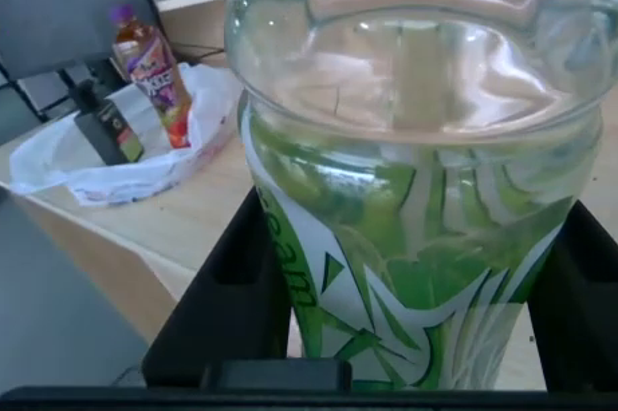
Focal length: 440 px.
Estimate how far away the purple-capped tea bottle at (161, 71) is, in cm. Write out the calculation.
Physical size ≈ 5.8 cm
Edge pixels: (138, 87), (176, 63)
Size in the image = sqrt((176 - 138)^2 + (87 - 63)^2) = 45 px
Distance from the camera = focal length * physical size / size in the image = 440 * 5.8 / 45 = 56.7 cm
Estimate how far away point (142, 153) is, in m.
0.69
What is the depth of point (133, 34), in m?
0.55
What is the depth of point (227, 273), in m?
0.09
